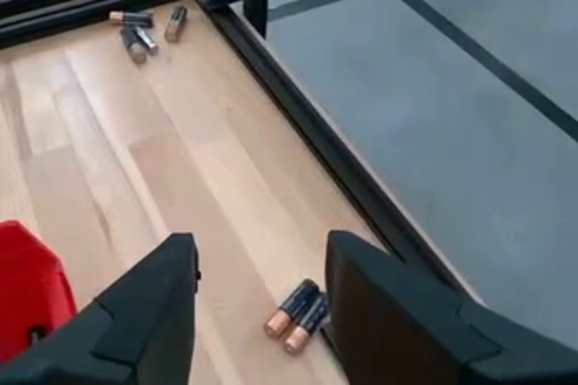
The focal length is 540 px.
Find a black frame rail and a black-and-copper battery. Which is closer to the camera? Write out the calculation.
Black frame rail: pixel (17, 17), depth ≈ 59.3 cm
Black-and-copper battery: pixel (295, 305), depth ≈ 37.5 cm
Depths: 37.5 < 59.3
Answer: black-and-copper battery
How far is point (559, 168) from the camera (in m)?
1.531
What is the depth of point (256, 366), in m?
0.360
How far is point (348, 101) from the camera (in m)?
1.723
